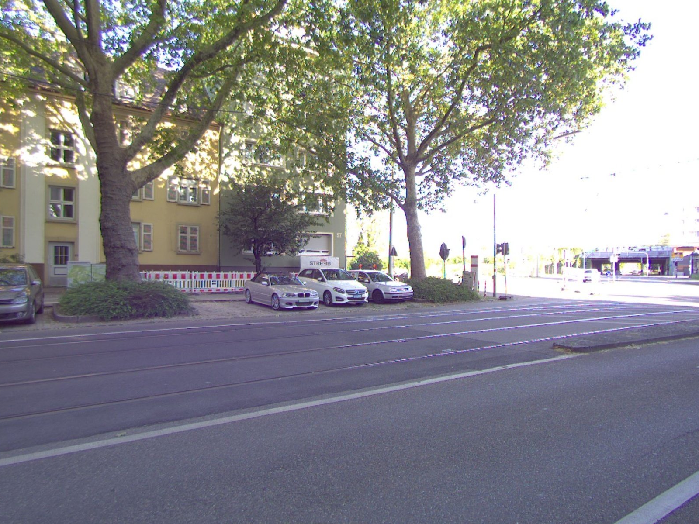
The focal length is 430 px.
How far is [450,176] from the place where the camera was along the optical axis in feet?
85.1

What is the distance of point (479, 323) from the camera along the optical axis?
1104cm

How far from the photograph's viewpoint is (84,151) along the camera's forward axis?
22953mm

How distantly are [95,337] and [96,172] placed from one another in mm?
7701

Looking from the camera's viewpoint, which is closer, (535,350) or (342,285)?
(535,350)

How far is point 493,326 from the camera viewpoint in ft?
34.2

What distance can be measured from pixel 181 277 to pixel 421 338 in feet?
49.6

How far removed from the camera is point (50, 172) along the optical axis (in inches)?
869

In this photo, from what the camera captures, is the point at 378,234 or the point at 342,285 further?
the point at 378,234

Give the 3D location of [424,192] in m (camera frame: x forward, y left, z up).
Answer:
(26.41, -4.52, 4.06)

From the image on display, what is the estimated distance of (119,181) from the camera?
45.2 ft

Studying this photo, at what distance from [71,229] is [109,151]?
11773mm

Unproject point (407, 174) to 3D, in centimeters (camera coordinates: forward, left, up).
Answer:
(2036, -270, 393)

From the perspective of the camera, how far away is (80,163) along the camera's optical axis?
22881 mm

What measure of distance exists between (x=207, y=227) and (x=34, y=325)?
55.6 feet

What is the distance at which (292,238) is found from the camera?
25.6m

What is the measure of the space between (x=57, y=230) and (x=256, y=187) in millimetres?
10925

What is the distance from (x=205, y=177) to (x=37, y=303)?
15.4 metres

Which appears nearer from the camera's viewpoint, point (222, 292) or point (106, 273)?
point (106, 273)

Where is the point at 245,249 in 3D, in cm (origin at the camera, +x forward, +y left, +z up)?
(2821, 689, 83)

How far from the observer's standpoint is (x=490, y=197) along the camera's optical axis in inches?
976

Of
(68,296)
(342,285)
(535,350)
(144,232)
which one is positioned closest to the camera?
(535,350)

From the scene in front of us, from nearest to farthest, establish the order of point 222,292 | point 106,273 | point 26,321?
1. point 26,321
2. point 106,273
3. point 222,292
